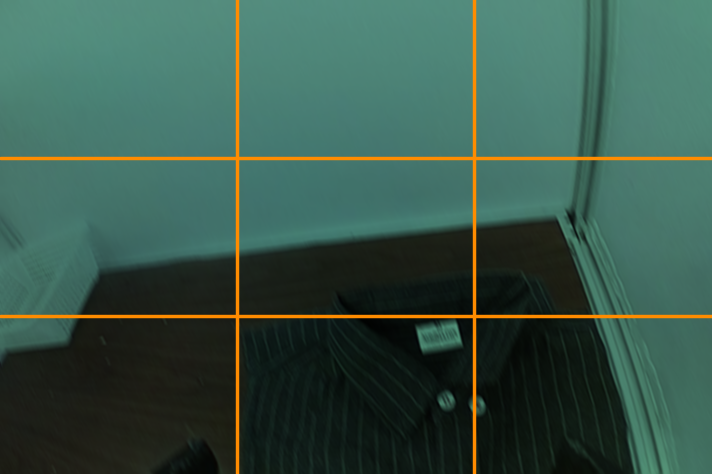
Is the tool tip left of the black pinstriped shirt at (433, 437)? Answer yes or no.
yes
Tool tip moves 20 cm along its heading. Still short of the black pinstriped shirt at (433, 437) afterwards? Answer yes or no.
no
